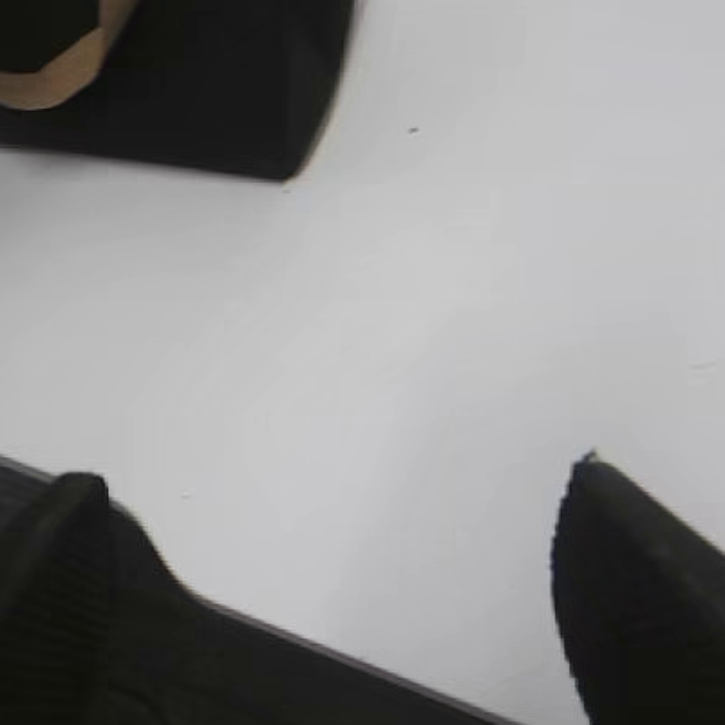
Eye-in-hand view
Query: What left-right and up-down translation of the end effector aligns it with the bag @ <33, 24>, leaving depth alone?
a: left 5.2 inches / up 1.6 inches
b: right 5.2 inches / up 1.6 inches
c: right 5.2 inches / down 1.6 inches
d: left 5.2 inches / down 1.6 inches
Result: a: left 5.2 inches / up 1.6 inches
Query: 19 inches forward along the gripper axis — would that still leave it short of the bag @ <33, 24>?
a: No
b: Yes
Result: a: No
